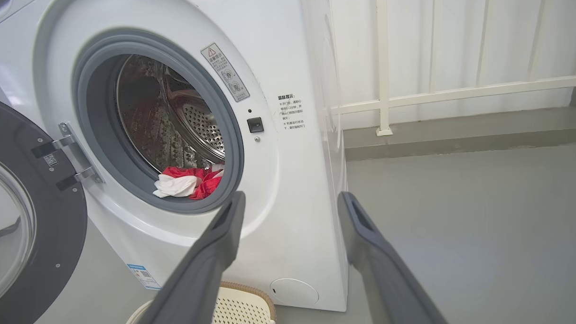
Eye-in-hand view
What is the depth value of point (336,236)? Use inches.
That's 14.5 in.

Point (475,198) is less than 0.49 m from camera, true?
no

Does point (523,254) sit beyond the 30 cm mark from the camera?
yes

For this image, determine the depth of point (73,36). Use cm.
It's 32.3 cm away.

